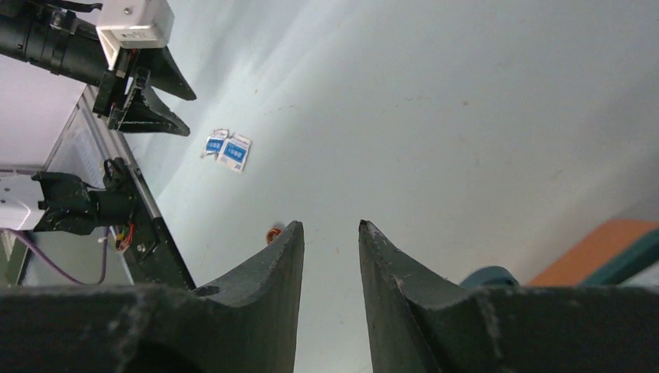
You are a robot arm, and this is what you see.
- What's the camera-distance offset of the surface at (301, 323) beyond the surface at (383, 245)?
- 31.1 centimetres.
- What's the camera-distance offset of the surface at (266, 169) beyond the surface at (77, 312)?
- 42.2 centimetres.
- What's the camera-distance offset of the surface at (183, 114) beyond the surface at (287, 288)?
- 45.8 centimetres.
